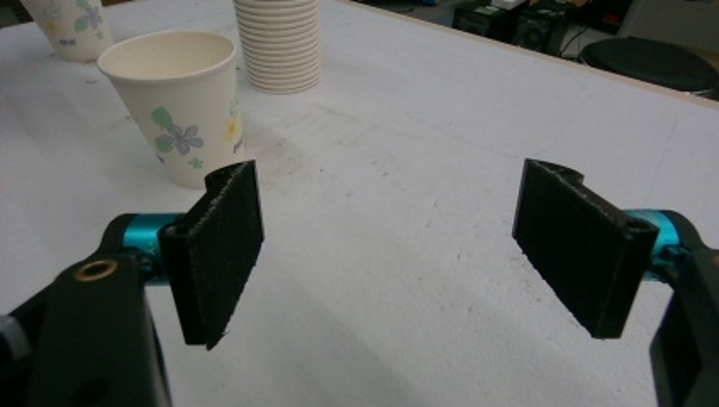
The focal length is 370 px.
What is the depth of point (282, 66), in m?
0.32
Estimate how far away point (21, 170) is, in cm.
25.5
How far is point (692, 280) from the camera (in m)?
0.07
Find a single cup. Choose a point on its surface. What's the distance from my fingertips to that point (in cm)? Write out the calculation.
Where the fingertips would meet: at (388, 224), depth ≈ 11.2 cm
Single cup: at (178, 105), depth ≈ 19.8 cm
Ahead = object depth − fingertip depth = 19.8 − 11.2 = 8.6 cm
Right of the fingertips ≈ -10.6 cm
Down from the fingertips ≈ -5.9 cm
Distance = √(ahead² + right² + down²) = √(8.6² + (-10.6)² + (-5.9)²) = 14.9 cm
